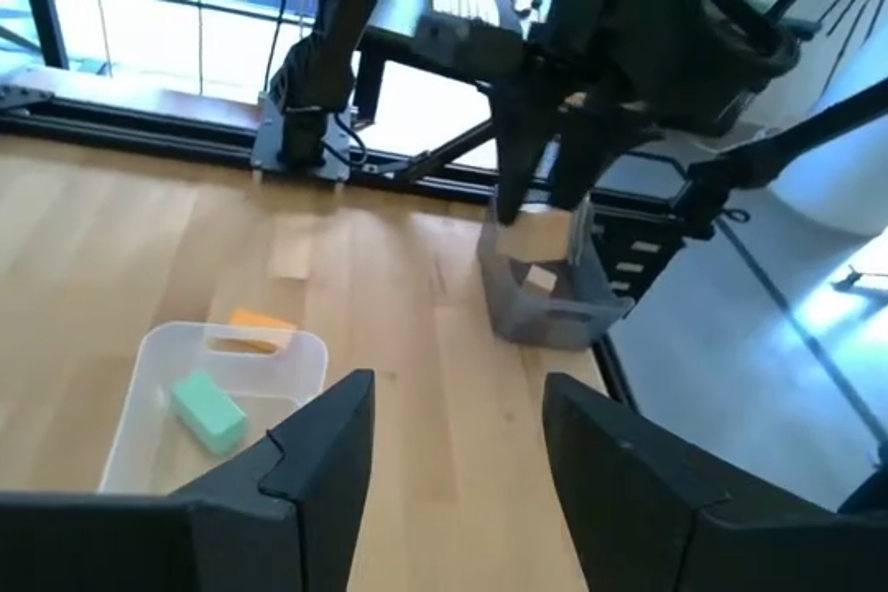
Query: Is the gripper pointing at the pale tan wooden block at column 531, row 240 tightly enough, meaning within 30 millimetres? Reply YES or NO.
Result: NO
Query: Does the end effector need a leftward or rightward shift to align with the teal block at column 211, row 413?
Result: Left
Query: What is the depth value of the pale tan wooden block at column 531, row 240?
Result: 312 millimetres
